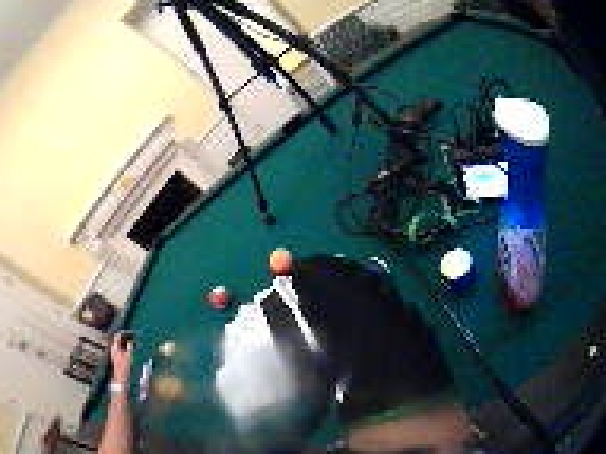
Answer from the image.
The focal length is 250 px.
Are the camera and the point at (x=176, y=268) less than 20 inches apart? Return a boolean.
False

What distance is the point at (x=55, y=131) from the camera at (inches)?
The point at (x=55, y=131) sits about 72 inches away.

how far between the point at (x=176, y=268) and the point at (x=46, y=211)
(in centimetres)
Somewhere around 244 centimetres.

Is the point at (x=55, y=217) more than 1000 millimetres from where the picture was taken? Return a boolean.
True

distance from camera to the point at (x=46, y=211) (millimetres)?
1782 millimetres from the camera.

